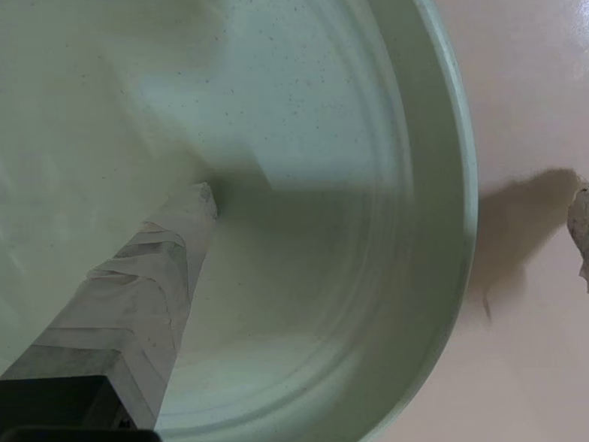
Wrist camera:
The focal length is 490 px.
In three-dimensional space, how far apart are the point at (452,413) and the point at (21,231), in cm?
17 cm.
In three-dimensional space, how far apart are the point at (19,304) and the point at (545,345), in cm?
19 cm.
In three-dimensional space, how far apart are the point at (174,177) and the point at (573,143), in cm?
13 cm.
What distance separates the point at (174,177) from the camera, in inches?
6 in.
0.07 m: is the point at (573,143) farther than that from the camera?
Yes.
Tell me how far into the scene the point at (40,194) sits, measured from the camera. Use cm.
17 cm.
